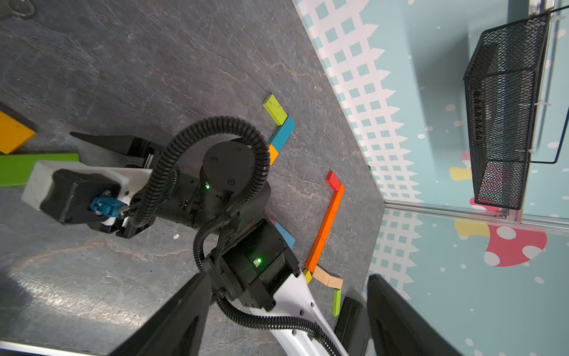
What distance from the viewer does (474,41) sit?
1.434 ft

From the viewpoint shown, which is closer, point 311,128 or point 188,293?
point 188,293

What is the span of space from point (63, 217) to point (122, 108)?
0.187m

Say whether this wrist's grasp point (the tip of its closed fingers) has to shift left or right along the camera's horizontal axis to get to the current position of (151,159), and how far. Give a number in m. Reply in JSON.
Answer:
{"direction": "left", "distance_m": 0.156}

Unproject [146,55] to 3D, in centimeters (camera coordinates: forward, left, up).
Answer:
(28.8, 20.4, 15.9)

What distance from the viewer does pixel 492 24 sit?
40.6 centimetres

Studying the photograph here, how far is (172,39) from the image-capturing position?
31.2cm

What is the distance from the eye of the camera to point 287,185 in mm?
496

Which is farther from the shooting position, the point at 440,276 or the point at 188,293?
the point at 440,276

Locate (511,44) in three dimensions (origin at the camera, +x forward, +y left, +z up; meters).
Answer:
(0.350, -0.397, 0.212)

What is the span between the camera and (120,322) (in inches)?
10.68

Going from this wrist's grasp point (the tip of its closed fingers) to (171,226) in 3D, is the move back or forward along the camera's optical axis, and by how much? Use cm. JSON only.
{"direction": "forward", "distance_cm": 21.9}

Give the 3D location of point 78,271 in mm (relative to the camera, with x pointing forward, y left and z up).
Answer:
(243, 255, -114)

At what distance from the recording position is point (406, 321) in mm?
65

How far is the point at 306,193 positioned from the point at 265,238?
12.48 inches

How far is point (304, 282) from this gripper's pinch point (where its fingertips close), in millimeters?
178

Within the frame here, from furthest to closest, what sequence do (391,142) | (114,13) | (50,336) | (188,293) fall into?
(391,142)
(114,13)
(50,336)
(188,293)

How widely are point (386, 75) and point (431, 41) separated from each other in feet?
0.391

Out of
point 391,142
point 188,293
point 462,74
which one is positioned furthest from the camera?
point 391,142

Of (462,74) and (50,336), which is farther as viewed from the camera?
(462,74)

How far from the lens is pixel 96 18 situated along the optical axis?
0.251 metres

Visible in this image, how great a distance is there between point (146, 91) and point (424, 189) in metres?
0.974

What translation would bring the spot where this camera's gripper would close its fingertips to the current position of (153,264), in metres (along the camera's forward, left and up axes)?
(0.203, 0.200, -0.079)

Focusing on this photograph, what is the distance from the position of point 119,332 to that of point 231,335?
0.196 metres

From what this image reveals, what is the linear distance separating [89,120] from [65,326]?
0.233 metres

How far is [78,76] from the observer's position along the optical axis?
24.1cm

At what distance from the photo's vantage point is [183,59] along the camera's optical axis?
32.4 centimetres
